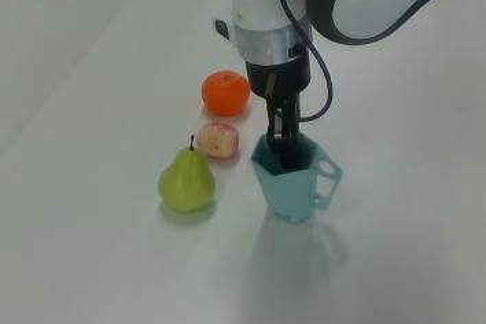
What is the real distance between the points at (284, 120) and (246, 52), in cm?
10.0
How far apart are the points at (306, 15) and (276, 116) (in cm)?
13.0
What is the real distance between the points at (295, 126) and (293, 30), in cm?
14.8
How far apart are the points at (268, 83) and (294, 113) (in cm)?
6.5
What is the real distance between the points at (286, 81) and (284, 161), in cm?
13.7
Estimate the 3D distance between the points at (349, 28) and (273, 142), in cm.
21.9
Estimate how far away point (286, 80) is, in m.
0.967
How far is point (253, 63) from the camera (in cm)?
97.8
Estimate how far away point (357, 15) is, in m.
0.802
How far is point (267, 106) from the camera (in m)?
1.021
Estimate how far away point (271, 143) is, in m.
1.002
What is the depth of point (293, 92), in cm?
98.0
